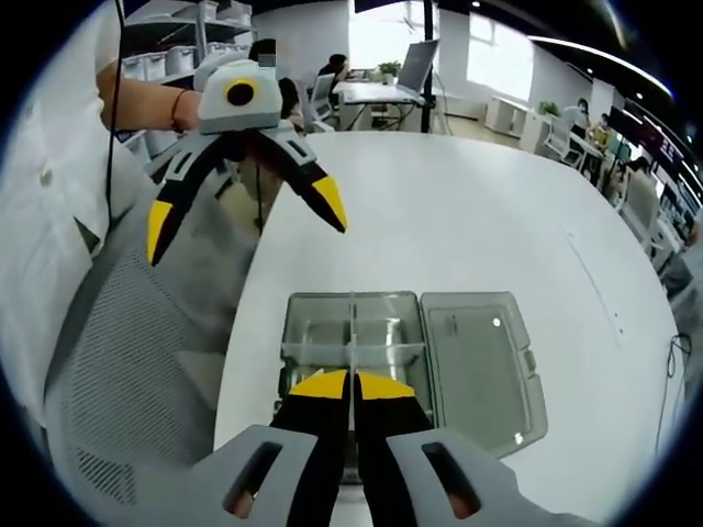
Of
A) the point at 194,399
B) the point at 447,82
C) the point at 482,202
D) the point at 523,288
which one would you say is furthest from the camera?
the point at 447,82

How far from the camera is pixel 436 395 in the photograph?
15.4 centimetres

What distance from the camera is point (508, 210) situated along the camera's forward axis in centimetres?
36.8

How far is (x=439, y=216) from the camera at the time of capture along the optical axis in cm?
34.9

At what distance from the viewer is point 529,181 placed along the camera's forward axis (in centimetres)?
45.9

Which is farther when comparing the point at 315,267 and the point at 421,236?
the point at 421,236

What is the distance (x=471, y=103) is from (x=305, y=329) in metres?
5.219

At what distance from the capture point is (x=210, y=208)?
0.256 metres

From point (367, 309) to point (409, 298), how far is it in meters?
0.042

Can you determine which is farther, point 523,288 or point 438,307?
point 523,288

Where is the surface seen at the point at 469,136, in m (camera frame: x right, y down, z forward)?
(1.814, -2.046, 2.851)

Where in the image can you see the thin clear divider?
[353, 315]

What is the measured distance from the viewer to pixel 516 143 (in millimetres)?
2990

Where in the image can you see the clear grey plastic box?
(296,329)

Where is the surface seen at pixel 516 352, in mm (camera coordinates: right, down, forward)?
(164, 85, 179)

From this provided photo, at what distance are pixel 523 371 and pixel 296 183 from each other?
0.920ft

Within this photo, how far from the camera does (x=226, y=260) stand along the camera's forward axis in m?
0.276

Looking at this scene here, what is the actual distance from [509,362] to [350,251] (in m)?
0.232

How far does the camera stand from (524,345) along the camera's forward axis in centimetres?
17.7
